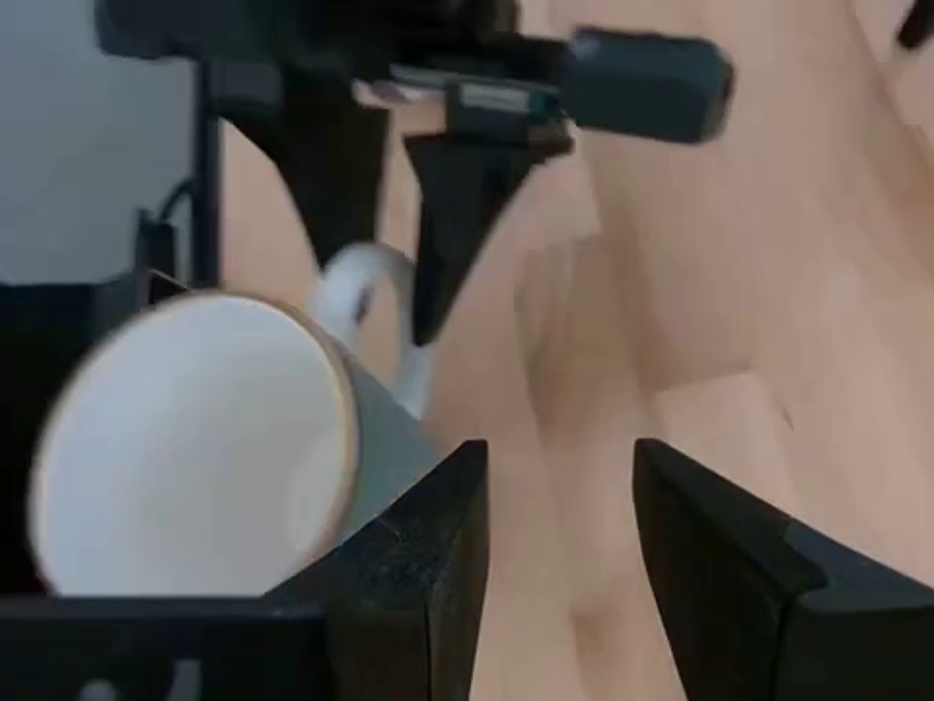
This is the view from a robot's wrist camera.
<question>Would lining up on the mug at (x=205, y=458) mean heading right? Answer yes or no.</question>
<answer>no</answer>
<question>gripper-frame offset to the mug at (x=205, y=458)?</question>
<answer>left 88 mm, down 25 mm, forward 45 mm</answer>
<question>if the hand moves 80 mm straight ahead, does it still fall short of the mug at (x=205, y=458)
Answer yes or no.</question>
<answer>no</answer>
